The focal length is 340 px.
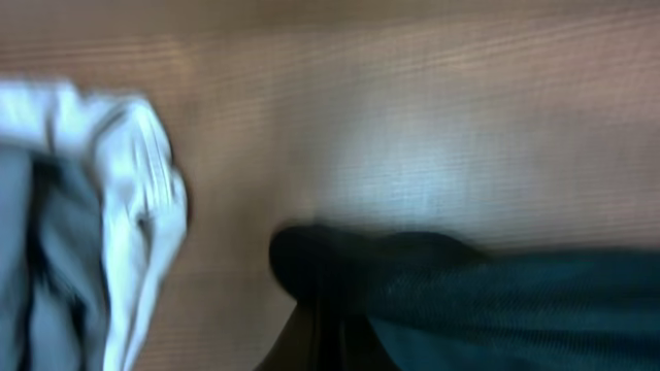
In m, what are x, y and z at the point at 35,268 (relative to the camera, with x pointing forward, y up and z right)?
(0.162, -0.040, -0.144)

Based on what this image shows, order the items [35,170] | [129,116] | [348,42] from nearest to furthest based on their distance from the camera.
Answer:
[35,170], [129,116], [348,42]

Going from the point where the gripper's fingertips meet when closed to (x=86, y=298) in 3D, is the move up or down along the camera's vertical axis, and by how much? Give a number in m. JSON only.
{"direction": "down", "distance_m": 0.027}

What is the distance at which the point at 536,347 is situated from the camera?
191 millimetres

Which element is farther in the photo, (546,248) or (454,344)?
(546,248)

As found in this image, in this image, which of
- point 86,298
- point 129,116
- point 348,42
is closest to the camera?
point 86,298

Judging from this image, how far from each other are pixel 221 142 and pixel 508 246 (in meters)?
0.205

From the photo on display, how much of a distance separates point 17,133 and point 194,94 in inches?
3.93

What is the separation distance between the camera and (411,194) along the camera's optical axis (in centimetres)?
22.4

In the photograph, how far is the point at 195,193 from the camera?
0.226 metres

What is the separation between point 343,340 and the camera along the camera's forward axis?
0.065 meters

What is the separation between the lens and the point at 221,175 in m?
0.227

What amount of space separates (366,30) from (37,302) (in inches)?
9.68

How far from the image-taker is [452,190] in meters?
0.224

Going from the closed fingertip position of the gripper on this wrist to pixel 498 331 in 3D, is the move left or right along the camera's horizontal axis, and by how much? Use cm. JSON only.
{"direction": "right", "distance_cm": 9.5}

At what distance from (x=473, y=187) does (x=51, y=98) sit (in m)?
0.273

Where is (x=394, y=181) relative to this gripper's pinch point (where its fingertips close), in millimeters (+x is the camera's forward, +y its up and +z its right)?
(130, 37, 43)

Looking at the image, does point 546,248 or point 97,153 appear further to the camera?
point 546,248

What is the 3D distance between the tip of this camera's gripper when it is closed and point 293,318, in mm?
23

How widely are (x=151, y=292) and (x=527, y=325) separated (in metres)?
0.226

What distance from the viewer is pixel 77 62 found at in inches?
9.11

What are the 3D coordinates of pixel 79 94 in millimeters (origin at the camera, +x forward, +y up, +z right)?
(210, 59, -159)

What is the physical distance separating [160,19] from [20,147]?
4.77 inches

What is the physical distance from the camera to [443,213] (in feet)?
0.732

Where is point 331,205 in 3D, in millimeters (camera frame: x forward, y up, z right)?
(224, -13, 0)

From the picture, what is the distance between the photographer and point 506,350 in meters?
0.192

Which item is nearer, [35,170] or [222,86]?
[35,170]
